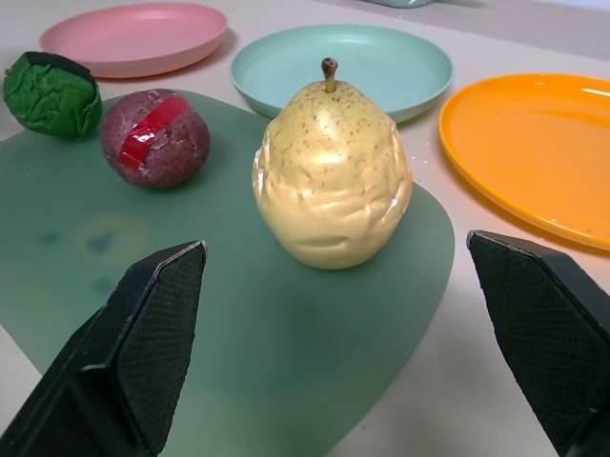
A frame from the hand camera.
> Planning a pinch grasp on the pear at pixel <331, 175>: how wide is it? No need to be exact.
7 centimeters wide.
